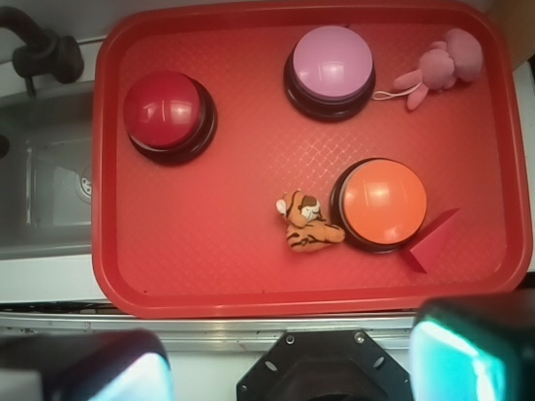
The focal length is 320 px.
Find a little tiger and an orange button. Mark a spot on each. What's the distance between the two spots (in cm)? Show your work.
Little tiger: at (311, 232), depth ≈ 27.3 cm
Orange button: at (384, 196), depth ≈ 27.0 cm
Offset across the image ≈ 6.9 cm
Depth offset = 27.3 - 27.0 = 0.3 cm
Total distance = √(offset across the image² + depth offset²) = √(6.9² + 0.3²) = 6.9 cm
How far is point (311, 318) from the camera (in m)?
0.28
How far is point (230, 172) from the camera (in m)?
0.30
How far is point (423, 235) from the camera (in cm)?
28.1
